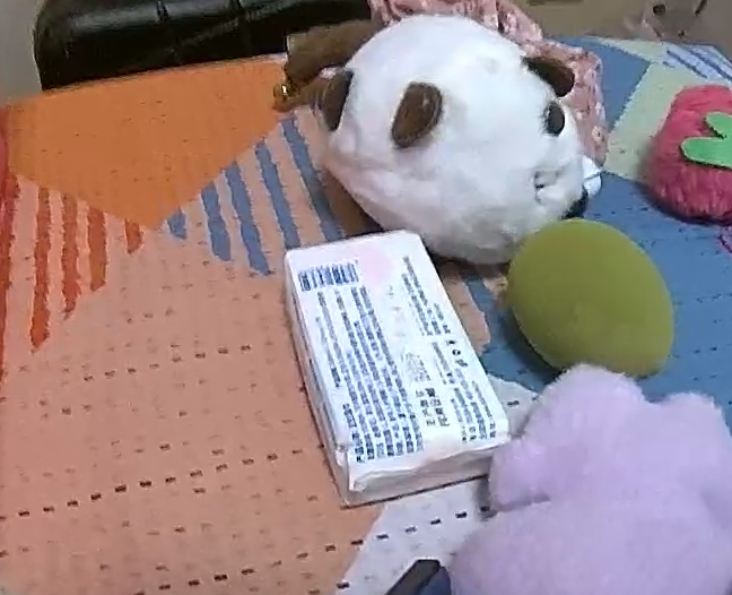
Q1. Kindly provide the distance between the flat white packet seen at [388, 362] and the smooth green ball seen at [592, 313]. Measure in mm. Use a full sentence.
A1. The distance from the flat white packet seen at [388, 362] to the smooth green ball seen at [592, 313] is 53mm.

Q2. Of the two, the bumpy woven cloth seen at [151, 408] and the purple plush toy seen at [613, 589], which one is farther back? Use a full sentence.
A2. Of the bumpy woven cloth seen at [151, 408] and the purple plush toy seen at [613, 589], the camera is farther from the bumpy woven cloth.

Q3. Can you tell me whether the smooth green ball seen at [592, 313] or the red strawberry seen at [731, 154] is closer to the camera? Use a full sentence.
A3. The nearer to the camera, of the smooth green ball seen at [592, 313] and the red strawberry seen at [731, 154], is the smooth green ball.

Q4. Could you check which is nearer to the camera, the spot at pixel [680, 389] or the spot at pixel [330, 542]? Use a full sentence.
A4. In this photo, of the spot at pixel [680, 389] and the spot at pixel [330, 542], the one closer to the camera is the spot at pixel [330, 542].

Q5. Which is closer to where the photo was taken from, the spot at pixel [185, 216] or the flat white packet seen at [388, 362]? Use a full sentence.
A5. Of the spot at pixel [185, 216] and the flat white packet seen at [388, 362], the lower depth value goes to the flat white packet seen at [388, 362].

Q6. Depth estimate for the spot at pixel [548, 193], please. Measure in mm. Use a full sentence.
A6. The distance from the camera to the spot at pixel [548, 193] comes out to 239mm.

